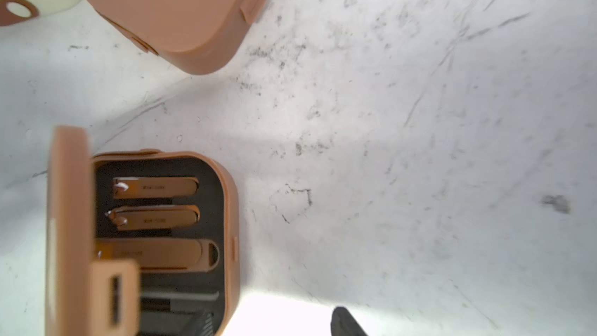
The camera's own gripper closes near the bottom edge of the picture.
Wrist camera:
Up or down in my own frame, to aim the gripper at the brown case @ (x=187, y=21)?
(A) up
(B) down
A
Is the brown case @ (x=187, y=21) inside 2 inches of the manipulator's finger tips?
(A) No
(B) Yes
A
